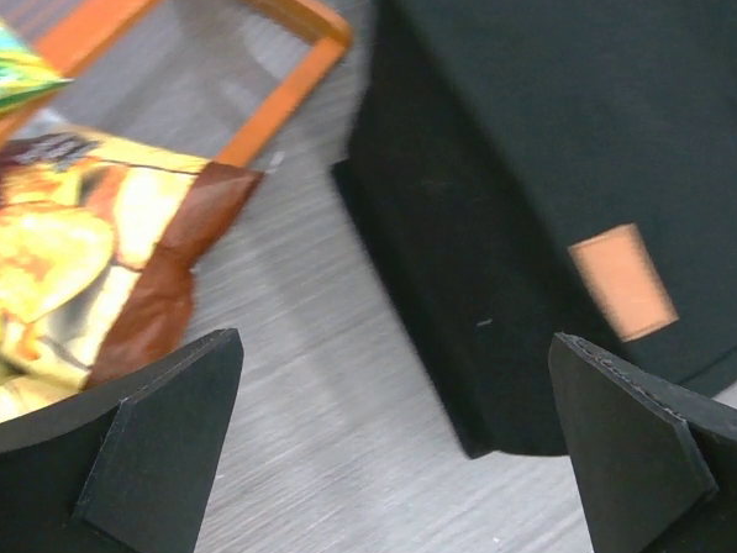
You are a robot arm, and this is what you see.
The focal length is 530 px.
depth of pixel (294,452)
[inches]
15 in

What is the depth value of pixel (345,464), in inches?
15 in

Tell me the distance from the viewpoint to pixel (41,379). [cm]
31 cm

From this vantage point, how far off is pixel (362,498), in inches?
14 in

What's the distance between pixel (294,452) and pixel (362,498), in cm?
6 cm

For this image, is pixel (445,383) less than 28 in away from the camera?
yes

